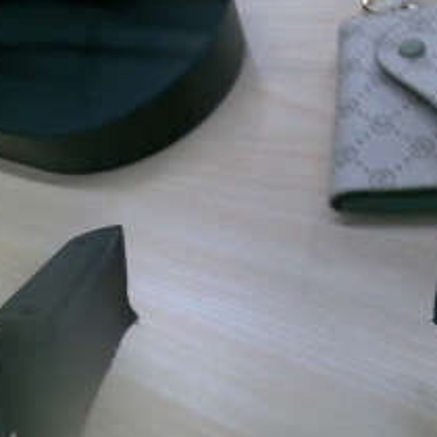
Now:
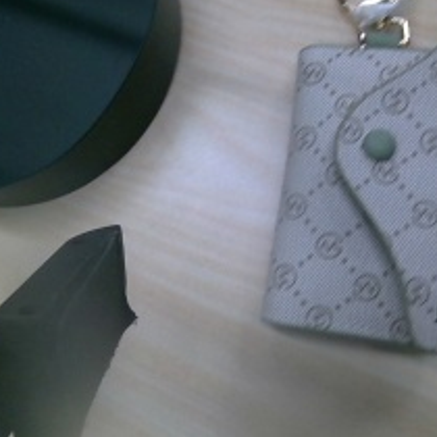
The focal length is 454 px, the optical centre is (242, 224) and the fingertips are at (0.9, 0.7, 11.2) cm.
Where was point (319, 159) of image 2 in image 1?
[364, 73]
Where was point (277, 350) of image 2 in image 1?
[346, 242]
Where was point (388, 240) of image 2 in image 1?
[433, 100]
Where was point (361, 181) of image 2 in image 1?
[401, 70]
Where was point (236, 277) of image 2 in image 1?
[302, 190]
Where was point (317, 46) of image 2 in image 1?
[352, 17]
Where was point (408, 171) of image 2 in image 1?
out of view
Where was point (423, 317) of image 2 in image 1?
out of view
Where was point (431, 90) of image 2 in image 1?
out of view
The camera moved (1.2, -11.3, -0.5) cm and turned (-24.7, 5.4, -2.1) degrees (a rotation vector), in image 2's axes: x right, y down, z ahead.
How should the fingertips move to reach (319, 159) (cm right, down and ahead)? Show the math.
In image 1: (364, 73)
Lens distortion: small
Without the rotation = (364, 73) rotated by (24.7, -5.4, 2.1) degrees = (358, -186)
Disparity in y = -186 - 159 = -345 px
Pixels from centre = -186 - 224 = -410 px
Depth = (focal length * move down - pixels from centre * move ahead) / disparity = (454 * (-11.3) - (-410) * (-0.5)) / (-345) = (-5130.2 - 205) / (-345) = -5335.2 / (-345) = 15.5 cm
Right of the camera = (x - centre x) * depth / focal length = (319 - 242) * 15.5 / 454 = 2.6 cm
Down from the camera = (y - centre y) * depth / focal length = (159 - 224) * 15.5 / 454 = -2.2 cm
From the fingertips = (right, down, depth) - fingertips = (2.6, -2.2, 15.5) - (0.9, 0.7, 11.2) = (1.7, -2.9, 4.3) cm
Between the fingers? no
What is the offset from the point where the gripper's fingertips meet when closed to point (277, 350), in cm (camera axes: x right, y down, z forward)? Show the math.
In image 1: (346, 242)
Lens distortion: small
Without the rotation = (346, 242) rotated by (24.7, -5.4, 2.1) degrees = (310, 41)
Disparity in y = 41 - 350 = -309 px
Pixels from centre = 41 - 224 = -183 px
Depth = (focal length * move down - pixels from centre * move ahead) / disparity = (454 * (-11.3) - (-183) * (-0.5)) / (-309) = (-5130.2 - 91.5) / (-309) = -5221.7 / (-309) = 16.9 cm
Right of the camera = (x - centre x) * depth / focal length = (277 - 242) * 16.9 / 454 = 1.3 cm
Down from the camera = (y - centre y) * depth / focal length = (350 - 224) * 16.9 / 454 = 4.7 cm
From the fingertips = (right, down, depth) - fingertips = (1.3, 4.7, 16.9) - (0.9, 0.7, 11.2) = (0.4, 4.0, 5.7) cm
Between the fingers? no
